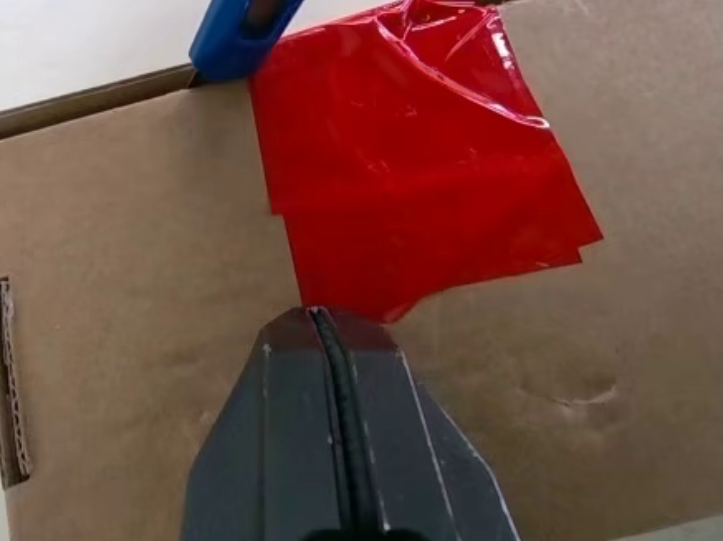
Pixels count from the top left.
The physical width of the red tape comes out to 49 mm.
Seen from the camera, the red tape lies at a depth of 110 mm.
